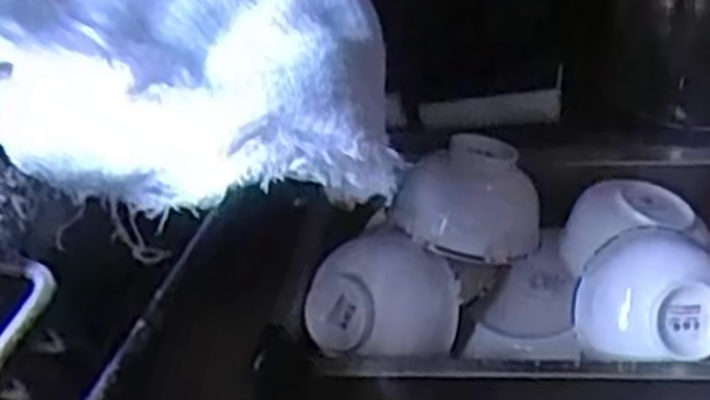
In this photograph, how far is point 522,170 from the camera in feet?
2.241

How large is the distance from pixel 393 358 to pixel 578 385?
0.398 feet

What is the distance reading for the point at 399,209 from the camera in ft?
2.163

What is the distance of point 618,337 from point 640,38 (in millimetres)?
321

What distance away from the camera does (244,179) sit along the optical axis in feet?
1.157

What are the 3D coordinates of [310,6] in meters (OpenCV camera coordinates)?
(-0.016, -0.077, 0.386)

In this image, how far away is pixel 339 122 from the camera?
14.43 inches

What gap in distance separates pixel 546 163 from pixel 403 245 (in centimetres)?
14.3

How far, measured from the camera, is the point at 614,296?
1.979 feet

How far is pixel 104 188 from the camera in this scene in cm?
37.2

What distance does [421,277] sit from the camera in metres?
0.641

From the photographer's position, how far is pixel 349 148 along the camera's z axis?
37.1 cm

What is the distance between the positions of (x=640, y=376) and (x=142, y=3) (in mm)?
354

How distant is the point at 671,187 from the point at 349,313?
255mm

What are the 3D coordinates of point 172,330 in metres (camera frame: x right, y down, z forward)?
(-0.113, 0.084, 0.648)

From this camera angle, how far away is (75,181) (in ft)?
1.213

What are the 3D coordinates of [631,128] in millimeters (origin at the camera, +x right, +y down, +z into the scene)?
(219, -57, 724)

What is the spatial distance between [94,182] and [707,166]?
1.539ft
